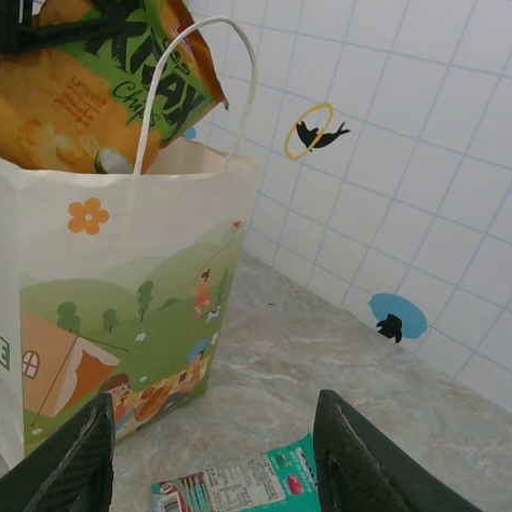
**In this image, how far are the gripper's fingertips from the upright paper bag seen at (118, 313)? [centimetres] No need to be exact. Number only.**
22

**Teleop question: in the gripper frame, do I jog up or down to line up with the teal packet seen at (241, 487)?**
down

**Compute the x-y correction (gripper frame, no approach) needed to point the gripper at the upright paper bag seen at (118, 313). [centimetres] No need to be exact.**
left 7; down 10

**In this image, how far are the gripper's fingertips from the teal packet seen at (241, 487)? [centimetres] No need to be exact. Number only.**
29

